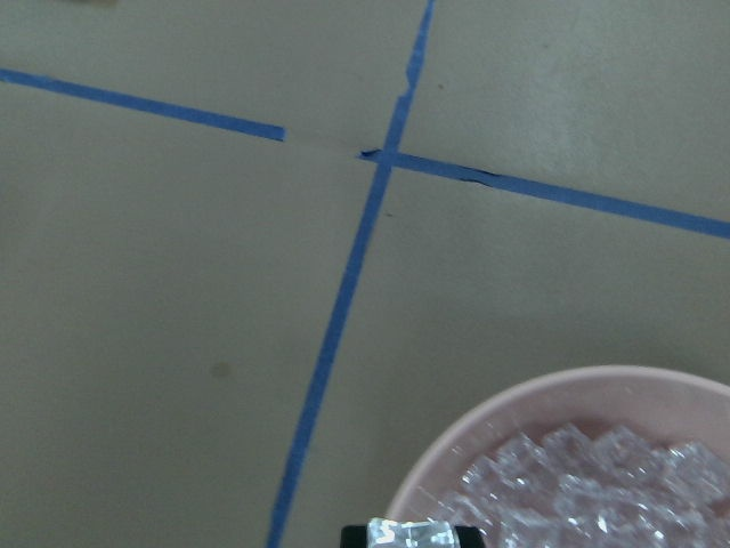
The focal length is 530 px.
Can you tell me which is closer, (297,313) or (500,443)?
(500,443)

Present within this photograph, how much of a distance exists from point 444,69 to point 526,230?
0.124m

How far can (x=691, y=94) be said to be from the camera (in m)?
0.331

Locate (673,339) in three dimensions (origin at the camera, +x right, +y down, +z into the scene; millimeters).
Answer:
(172, 38, 295)

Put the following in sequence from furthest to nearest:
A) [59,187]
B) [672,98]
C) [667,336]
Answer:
[59,187] > [672,98] > [667,336]

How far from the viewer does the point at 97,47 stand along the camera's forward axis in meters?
0.393

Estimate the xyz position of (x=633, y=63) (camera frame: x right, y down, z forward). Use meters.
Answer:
(0.173, -0.135, 0.341)

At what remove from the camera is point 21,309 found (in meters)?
0.345

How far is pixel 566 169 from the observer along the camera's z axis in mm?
327

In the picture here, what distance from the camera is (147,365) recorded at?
32.6cm

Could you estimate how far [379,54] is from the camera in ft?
1.194

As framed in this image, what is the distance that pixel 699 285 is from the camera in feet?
0.987

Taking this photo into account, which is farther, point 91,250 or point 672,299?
point 91,250

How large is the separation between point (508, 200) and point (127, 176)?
255 mm

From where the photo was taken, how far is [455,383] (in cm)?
30.2

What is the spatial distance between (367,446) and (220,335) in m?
0.112

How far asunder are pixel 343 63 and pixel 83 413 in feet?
0.930

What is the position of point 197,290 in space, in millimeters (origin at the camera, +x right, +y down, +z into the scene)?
(-107, 12, 335)

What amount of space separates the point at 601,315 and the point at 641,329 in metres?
0.022

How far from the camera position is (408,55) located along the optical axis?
36.1 cm

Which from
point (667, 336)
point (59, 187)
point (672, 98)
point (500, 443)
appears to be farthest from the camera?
point (59, 187)

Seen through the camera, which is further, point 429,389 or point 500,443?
point 429,389

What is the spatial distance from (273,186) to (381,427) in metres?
0.168
